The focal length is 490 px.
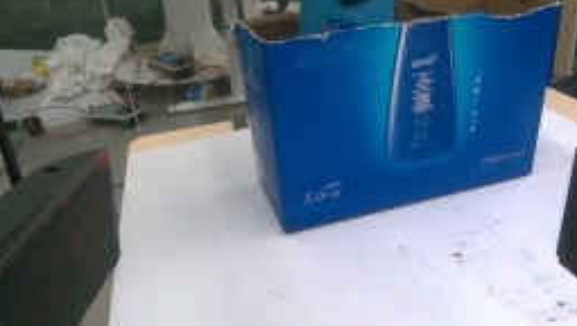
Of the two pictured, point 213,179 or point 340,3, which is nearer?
point 340,3

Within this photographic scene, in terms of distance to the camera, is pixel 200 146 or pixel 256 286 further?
pixel 200 146

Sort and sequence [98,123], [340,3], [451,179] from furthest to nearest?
[98,123] → [451,179] → [340,3]

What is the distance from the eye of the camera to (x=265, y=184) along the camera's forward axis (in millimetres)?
512

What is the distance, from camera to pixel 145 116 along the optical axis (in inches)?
113.87

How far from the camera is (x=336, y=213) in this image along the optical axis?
47.7 centimetres

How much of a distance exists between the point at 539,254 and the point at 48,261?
42.2 cm

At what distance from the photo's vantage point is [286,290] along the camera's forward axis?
41.3 centimetres

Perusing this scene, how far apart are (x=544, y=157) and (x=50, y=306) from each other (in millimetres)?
558

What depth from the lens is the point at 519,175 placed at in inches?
20.08

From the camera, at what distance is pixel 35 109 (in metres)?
3.030

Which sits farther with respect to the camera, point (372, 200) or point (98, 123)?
point (98, 123)

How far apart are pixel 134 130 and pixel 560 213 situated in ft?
8.440

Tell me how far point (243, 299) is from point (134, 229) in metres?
0.174

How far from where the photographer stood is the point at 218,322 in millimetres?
393

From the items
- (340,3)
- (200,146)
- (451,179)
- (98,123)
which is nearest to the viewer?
(340,3)

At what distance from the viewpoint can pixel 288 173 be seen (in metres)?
0.445

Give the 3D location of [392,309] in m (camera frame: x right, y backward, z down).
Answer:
(0.080, -0.380, 0.111)

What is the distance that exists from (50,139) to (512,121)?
9.282 feet

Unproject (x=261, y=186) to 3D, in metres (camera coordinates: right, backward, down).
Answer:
(-0.031, -0.564, 0.027)

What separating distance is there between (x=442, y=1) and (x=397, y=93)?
173mm

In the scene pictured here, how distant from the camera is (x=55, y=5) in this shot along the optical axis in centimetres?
314.9

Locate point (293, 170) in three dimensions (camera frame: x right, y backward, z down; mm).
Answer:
(4, -445, 7)
